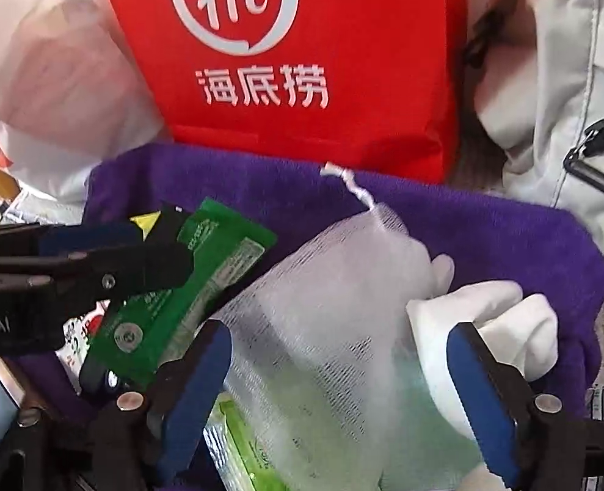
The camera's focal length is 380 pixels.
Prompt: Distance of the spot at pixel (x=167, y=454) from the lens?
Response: roughly 68 millimeters

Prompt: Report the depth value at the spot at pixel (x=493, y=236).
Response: roughly 194 millimeters

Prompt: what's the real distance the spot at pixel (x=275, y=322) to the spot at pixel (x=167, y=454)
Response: roughly 95 millimeters

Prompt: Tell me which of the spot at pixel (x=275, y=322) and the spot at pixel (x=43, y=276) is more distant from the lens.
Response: the spot at pixel (x=275, y=322)

